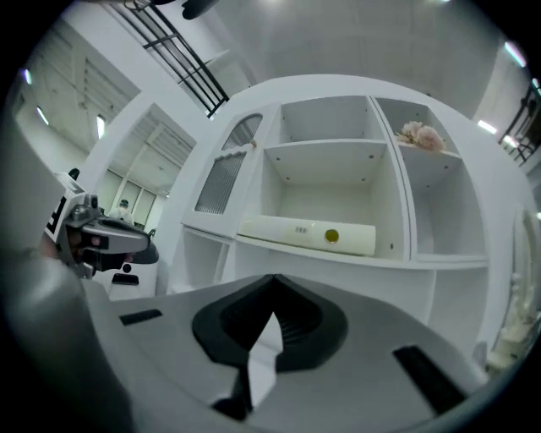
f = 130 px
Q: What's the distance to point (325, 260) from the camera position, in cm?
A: Around 43.7 centimetres.
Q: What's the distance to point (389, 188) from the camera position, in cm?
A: Around 26.7 centimetres.
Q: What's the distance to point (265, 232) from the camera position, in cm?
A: Around 29.6 centimetres.
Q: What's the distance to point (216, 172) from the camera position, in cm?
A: Around 46.6 centimetres.
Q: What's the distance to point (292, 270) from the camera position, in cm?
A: Around 47.4 centimetres.
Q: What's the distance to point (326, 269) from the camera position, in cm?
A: Around 42.3 centimetres.
